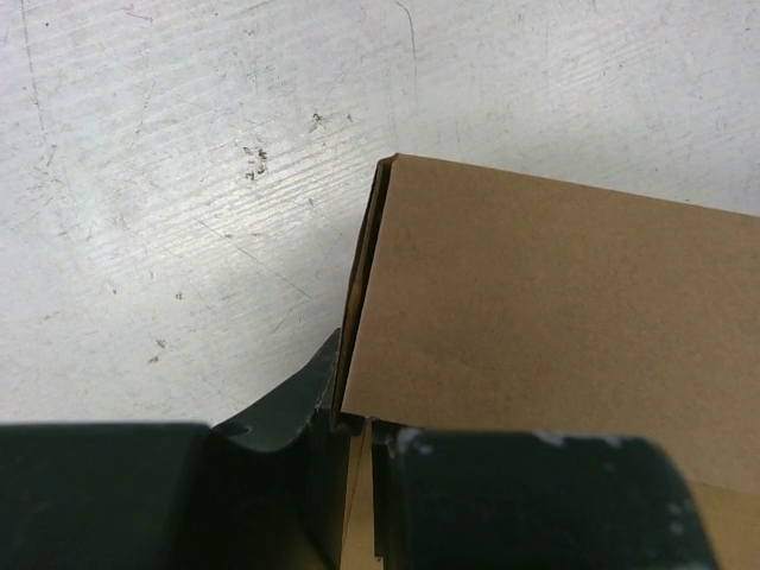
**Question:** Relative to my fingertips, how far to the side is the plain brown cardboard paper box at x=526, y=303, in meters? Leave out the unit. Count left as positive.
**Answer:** -0.031

